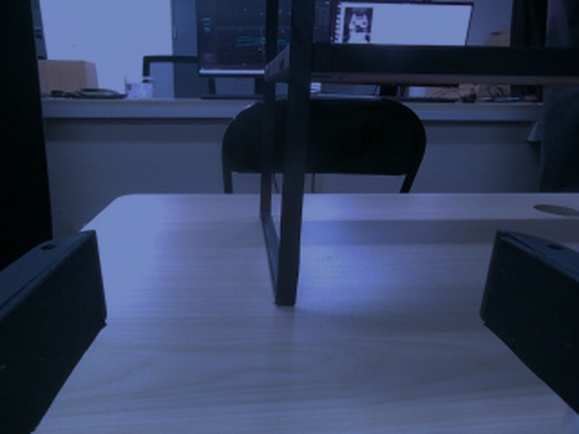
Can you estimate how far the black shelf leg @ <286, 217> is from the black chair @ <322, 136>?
about 59 cm
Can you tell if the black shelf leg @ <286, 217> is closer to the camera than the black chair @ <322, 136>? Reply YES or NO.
YES
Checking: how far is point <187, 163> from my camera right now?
about 149 cm
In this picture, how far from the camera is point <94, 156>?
about 140 cm
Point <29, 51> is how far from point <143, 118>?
about 42 cm
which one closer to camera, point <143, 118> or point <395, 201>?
point <395, 201>
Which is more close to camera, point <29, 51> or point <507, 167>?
point <29, 51>
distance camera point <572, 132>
about 135 cm
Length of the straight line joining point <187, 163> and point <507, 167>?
about 126 cm
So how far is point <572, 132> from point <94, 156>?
about 164 cm
